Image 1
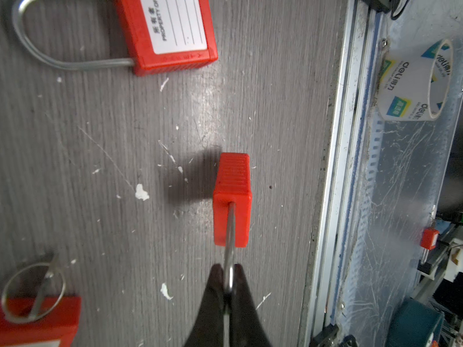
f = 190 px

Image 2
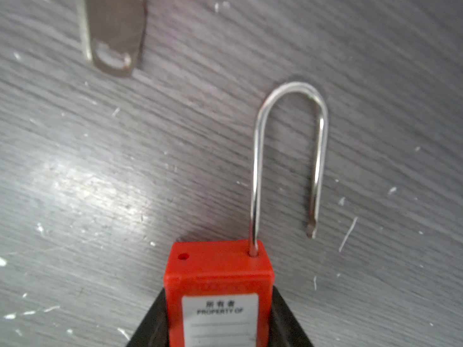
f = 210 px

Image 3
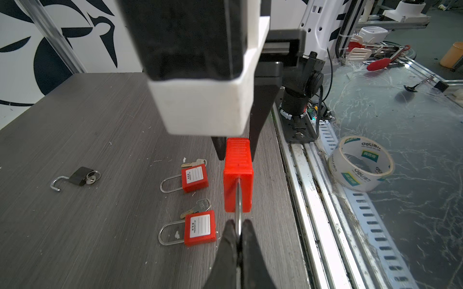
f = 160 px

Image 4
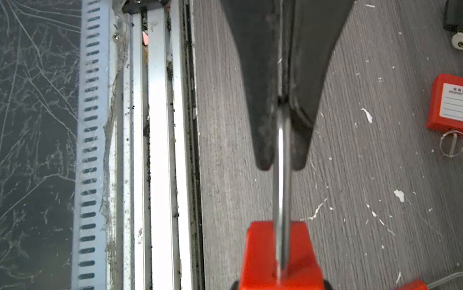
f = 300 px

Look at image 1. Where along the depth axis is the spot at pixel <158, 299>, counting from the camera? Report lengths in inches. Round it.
Approx. 6 inches

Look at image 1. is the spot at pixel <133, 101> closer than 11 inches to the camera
Yes

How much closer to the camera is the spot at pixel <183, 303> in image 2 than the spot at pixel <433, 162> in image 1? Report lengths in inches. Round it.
15 inches

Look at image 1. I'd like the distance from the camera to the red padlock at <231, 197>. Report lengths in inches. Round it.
Approx. 4 inches

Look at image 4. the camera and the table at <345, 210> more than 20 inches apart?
No

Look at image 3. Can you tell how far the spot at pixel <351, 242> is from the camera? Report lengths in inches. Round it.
Approx. 10 inches

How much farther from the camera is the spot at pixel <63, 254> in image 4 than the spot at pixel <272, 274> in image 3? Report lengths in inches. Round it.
5 inches

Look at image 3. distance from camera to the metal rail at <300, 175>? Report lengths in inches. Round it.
Approx. 13 inches

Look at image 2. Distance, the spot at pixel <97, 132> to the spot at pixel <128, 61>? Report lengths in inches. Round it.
Approx. 1 inch

